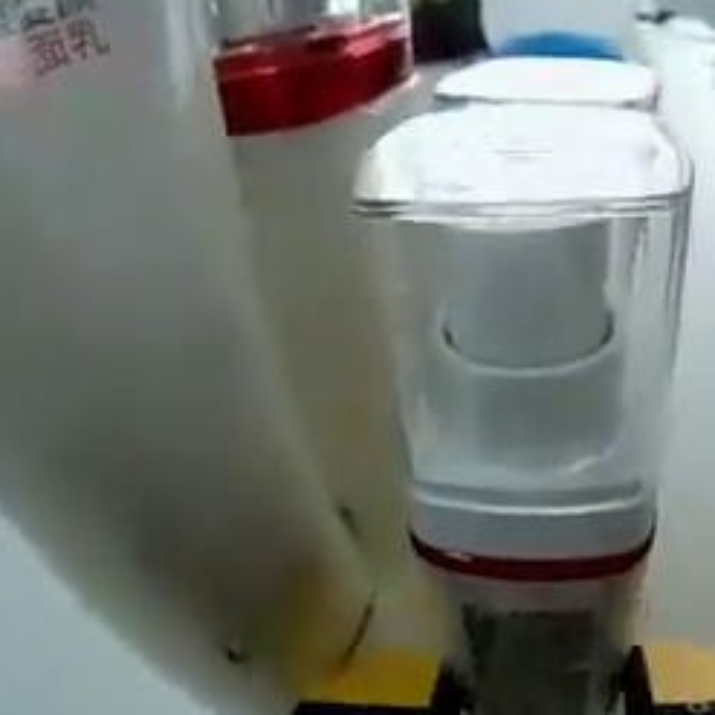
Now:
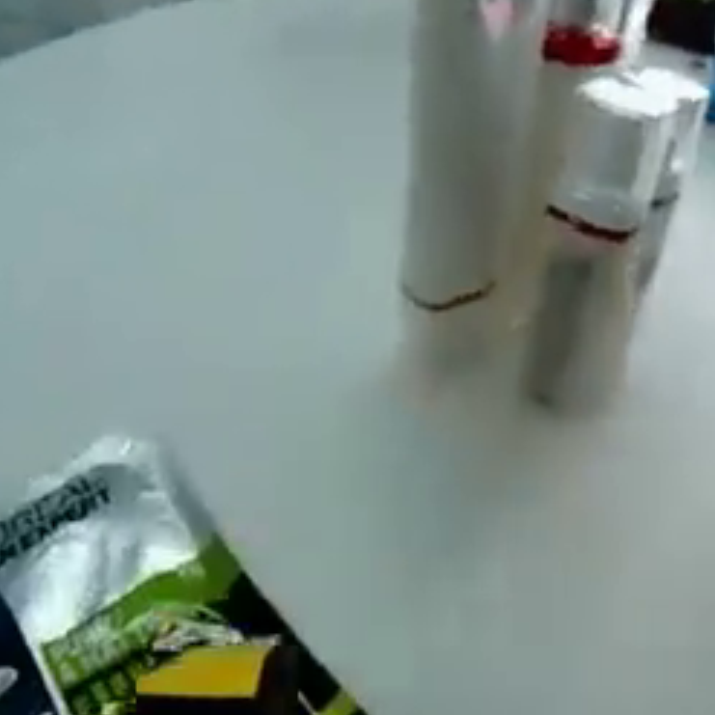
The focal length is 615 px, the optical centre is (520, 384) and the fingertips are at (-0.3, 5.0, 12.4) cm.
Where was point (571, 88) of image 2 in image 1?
[345, 186]
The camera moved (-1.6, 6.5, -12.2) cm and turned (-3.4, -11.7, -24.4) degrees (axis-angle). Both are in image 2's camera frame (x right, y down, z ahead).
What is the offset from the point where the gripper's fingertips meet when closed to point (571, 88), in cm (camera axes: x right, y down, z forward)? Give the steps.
Match in image 1: (345, 186)
Lens distortion: too large to triangulate
Estimated depth: about 19.2 cm
Right of the camera: about 1.8 cm
Down from the camera: about -10.1 cm
Offset = (right, down, depth) - fingertips = (1.8, -10.1, 19.2) - (-0.3, 5.0, 12.4) = (2.1, -15.1, 6.8) cm
Between the fingers? no
